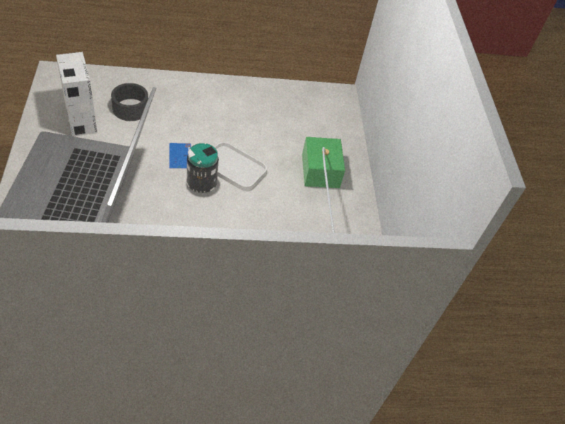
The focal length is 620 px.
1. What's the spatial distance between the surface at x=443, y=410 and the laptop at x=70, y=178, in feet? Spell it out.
Four feet
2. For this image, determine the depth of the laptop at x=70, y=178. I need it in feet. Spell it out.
Five feet
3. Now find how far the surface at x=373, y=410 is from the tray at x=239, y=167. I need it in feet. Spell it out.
Two feet
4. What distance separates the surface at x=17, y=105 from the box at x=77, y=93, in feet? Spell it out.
Four feet
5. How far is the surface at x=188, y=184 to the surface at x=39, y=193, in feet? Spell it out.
One foot
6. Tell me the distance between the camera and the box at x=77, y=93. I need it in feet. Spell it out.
Five feet
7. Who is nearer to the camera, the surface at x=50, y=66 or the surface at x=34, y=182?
The surface at x=34, y=182
